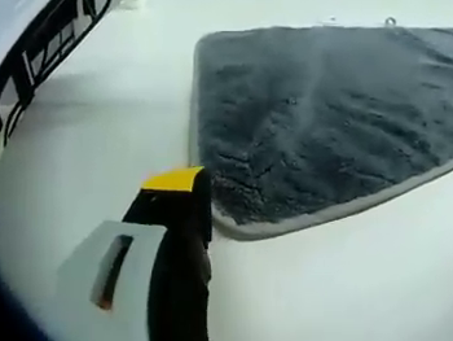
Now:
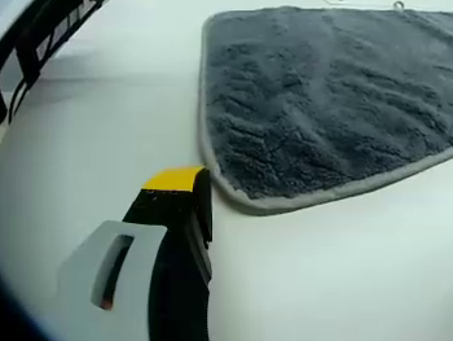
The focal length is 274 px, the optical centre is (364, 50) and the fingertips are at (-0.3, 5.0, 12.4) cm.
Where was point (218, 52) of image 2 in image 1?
[209, 74]
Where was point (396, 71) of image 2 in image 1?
[383, 91]
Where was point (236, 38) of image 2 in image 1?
[227, 59]
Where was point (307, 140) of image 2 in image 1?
[292, 164]
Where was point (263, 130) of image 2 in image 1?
[248, 155]
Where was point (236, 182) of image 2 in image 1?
[223, 208]
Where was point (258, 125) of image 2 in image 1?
[244, 150]
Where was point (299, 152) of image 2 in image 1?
[284, 177]
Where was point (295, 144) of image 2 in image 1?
[280, 169]
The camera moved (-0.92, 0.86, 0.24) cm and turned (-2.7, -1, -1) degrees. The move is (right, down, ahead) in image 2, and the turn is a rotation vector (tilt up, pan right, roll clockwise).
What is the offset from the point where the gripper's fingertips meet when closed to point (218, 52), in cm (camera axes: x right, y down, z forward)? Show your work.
Match in image 1: (209, 74)
Lens distortion: too large to triangulate
Estimated depth ≈ 26.1 cm
Right of the camera ≈ -15.4 cm
Down from the camera ≈ 0.2 cm
From the fingertips = (right, down, depth) - fingertips = (-15.4, 0.2, 26.1) - (-0.3, 5.0, 12.4) = (-15.1, -4.8, 13.7) cm
Would the fingertips close on that exact spot? no
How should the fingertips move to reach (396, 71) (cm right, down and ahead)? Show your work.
Match in image 1: (383, 91)
Lens distortion: small
With the camera's turn undone = (383, 91) rotated by (2.7, 1, 1) degrees = (387, 78)
Shift in x = 387 - 396 = -9 px, too small to triangulate
Estimated depth ≈ 29.4 cm
Right of the camera = (x - centre x) · depth / focal length = (396 - 364) · 29.4 / 274 = 3.4 cm
Down from the camera = (y - centre y) · depth / focal length = (71 - 50) · 29.4 / 274 = 2.3 cm
From the fingertips = (right, down, depth) - fingertips = (3.4, 2.3, 29.4) - (-0.3, 5.0, 12.4) = (3.7, -2.7, 17.0) cm
Would the fingertips close on that exact spot? no
